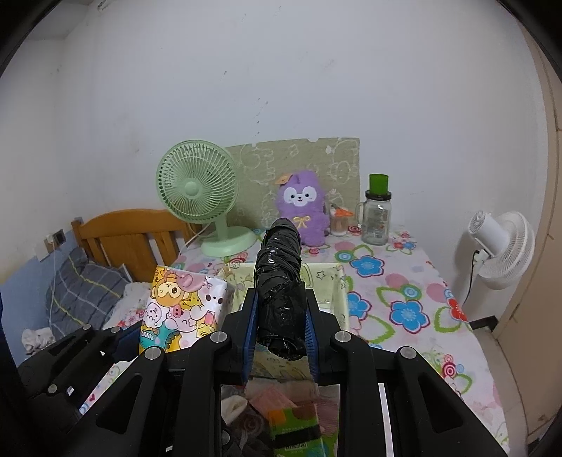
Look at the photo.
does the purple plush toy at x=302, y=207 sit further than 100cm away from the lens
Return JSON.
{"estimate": false}
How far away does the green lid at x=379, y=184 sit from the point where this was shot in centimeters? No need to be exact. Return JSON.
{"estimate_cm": 49}
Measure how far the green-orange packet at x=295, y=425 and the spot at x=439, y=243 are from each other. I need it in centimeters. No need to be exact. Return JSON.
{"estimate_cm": 79}
